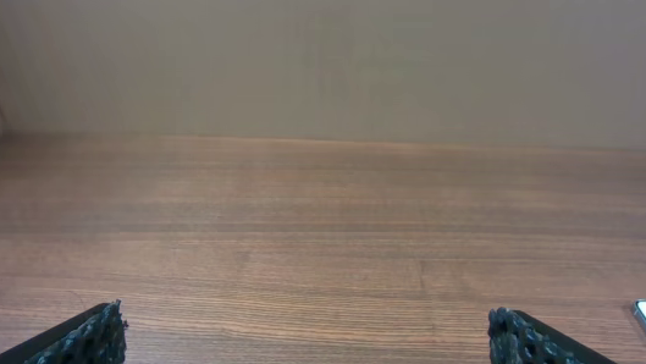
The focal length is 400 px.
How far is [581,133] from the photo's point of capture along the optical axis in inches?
24.31

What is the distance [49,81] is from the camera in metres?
0.615

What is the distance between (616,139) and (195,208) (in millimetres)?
633

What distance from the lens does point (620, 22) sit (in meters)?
0.539

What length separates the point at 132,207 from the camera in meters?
0.458

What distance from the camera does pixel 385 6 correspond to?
54.3 cm

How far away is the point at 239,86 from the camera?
0.605m

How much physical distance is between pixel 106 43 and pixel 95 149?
160 millimetres

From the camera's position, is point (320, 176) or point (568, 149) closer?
point (320, 176)

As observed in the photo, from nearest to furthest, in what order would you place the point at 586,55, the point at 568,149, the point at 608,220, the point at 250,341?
1. the point at 250,341
2. the point at 608,220
3. the point at 586,55
4. the point at 568,149

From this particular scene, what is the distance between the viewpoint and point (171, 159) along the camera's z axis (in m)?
0.570

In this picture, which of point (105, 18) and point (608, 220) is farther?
point (105, 18)

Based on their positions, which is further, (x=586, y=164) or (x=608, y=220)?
(x=586, y=164)

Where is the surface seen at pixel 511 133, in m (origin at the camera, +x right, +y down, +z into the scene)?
(0.294, -0.075, 0.622)

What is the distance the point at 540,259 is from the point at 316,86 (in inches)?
14.88

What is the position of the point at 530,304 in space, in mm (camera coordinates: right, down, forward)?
(176, 104, 334)

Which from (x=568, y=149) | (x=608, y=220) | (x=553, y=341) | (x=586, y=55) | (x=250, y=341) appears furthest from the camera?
(x=568, y=149)

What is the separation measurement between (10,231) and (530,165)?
0.655 meters

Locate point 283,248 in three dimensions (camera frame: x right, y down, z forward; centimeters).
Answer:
(-3.9, 6.7, 39.6)

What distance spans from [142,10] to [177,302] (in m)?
0.438

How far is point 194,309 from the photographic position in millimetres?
323

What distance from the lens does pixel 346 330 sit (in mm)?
309

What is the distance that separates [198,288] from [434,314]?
0.663 feet
